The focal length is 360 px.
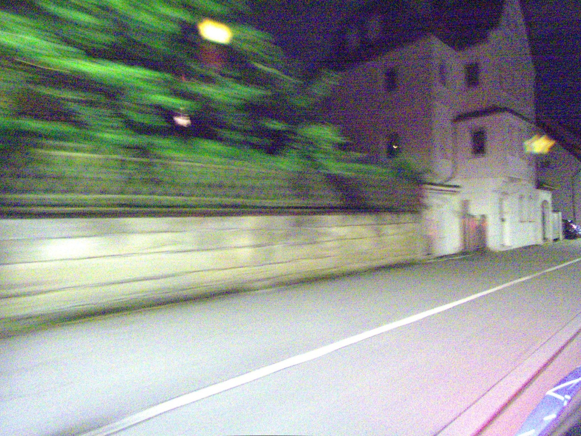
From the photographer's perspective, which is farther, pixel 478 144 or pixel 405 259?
pixel 478 144

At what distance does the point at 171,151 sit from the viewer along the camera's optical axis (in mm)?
6117

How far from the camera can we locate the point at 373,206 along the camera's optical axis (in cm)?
1017

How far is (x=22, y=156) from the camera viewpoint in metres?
4.56

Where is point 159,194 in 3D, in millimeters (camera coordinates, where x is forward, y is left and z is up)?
(5650, 2094, 364)

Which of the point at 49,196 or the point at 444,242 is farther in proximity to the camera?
the point at 444,242

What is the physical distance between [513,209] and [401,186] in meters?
9.18

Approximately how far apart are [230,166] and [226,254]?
1.58 meters

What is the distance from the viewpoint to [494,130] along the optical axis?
1535 centimetres

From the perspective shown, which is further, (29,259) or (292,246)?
(292,246)

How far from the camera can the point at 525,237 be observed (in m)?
18.1

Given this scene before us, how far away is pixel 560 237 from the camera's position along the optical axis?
949 inches

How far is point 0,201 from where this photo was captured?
169 inches

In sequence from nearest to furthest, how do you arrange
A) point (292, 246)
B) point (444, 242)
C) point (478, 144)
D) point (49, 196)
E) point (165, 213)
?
1. point (49, 196)
2. point (165, 213)
3. point (292, 246)
4. point (444, 242)
5. point (478, 144)

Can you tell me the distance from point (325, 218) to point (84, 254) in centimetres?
499

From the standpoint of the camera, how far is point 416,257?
1108 centimetres

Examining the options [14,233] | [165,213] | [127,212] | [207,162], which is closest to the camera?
[14,233]

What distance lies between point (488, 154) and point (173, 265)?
14475 mm

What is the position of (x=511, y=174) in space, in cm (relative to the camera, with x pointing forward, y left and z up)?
(1560, -921, 174)

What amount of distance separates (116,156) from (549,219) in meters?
23.8

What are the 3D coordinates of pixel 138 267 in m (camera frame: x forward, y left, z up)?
(5.33, 2.30, -0.73)

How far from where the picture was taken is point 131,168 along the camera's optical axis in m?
5.67

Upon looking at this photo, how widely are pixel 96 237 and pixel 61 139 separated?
1.49 m
